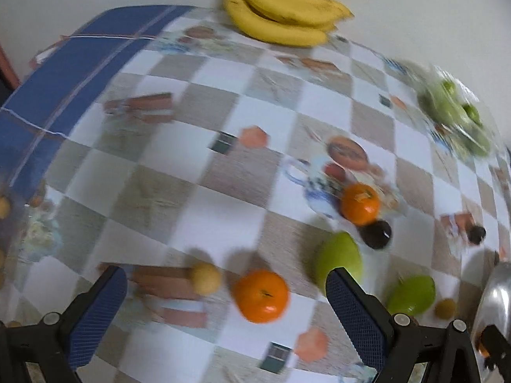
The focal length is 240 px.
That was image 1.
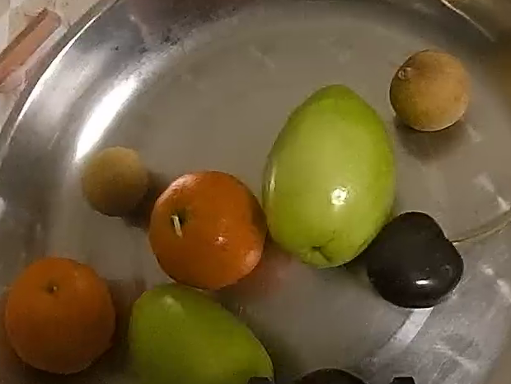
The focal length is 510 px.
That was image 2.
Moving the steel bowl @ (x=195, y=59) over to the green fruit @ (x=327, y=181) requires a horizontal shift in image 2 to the right.
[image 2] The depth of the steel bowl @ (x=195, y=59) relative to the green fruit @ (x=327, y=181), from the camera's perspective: farther.
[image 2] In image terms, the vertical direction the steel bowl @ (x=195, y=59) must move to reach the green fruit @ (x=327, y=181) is down.
